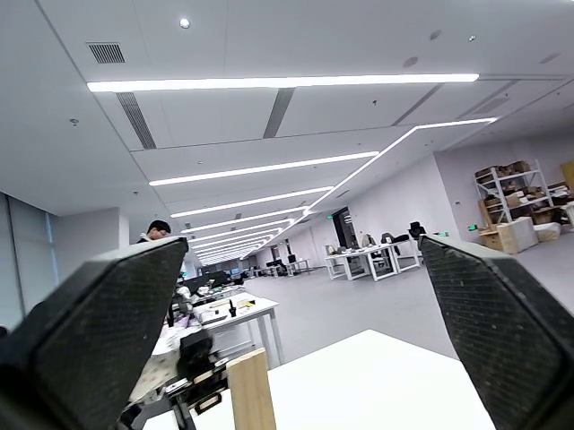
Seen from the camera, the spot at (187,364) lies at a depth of thirteen inches.
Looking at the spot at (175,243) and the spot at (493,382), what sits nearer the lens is the spot at (493,382).
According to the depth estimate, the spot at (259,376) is ten inches from the camera.
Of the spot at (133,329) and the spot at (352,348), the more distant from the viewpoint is the spot at (352,348).
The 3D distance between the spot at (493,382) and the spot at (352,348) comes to thirty-three inches.
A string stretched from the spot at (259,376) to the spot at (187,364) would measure five inches.
